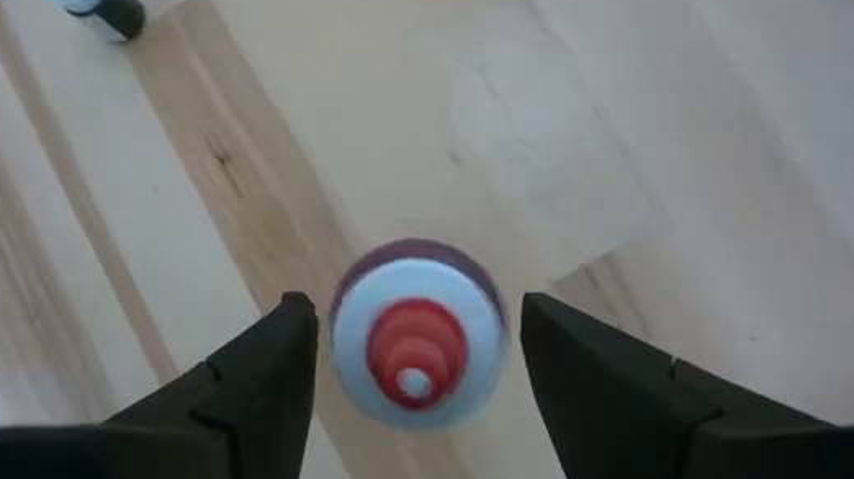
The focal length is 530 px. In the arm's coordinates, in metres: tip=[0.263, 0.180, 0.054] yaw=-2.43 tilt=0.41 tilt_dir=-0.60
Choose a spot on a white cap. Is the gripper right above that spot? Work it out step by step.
White cap: at (414, 339)
Where the gripper would land: (421, 311)
Gap right in the picture: about 0.000 m
Gap up in the picture: about 0.000 m
Picture right, in the arm's axes = (cos(yaw), sin(yaw)) = (cos(-2.43), sin(-2.43)) = (-0.757, -0.653)
Picture up, in the arm's axes = (-sin(yaw), cos(yaw)) = (0.653, -0.757)
Move = gap right * picture right + gap up * picture up = 0.000 * (-0.757, -0.653) + 0.000 * (0.653, -0.757) = (0.000, 0.000) m
Goal = tip + move = (0.263, 0.180) + (0.000, 0.000) = (0.263, 0.180) m
Length of the move = sqrt(0.000^2 + 0.000^2) = 0.000 m
Lined up (within 0.02 m)? 0.000 < 0.02, so yes
